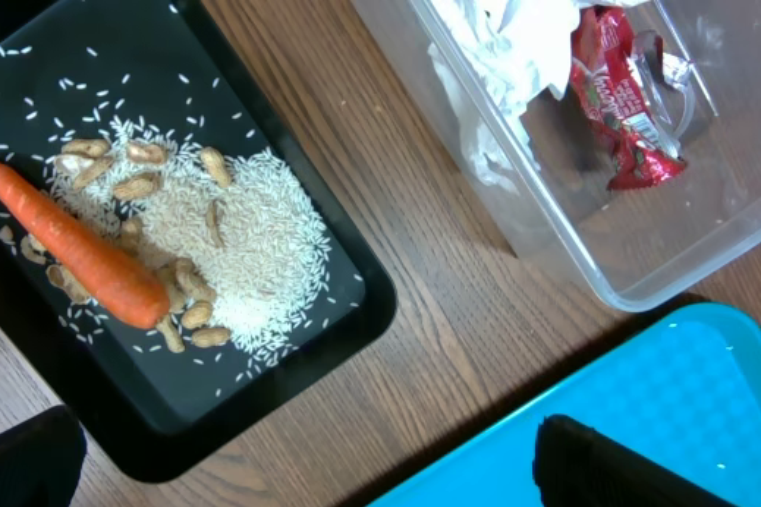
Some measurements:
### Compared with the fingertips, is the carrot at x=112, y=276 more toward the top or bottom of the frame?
Top.

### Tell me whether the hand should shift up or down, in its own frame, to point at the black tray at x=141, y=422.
Down.

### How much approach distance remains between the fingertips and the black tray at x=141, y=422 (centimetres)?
Approx. 15.8 cm.

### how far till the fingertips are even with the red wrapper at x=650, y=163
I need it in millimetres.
Approx. 171 mm.

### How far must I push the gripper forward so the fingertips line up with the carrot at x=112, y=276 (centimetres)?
Approx. 16.2 cm.

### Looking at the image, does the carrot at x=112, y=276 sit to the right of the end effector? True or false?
False.

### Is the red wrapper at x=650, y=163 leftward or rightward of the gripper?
Right.

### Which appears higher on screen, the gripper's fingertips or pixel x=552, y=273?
Pixel x=552, y=273.

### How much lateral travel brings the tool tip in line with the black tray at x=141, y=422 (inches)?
4.3 in left.

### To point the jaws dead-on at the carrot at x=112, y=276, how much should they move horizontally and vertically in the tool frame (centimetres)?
11.0 cm left / 4.9 cm down.

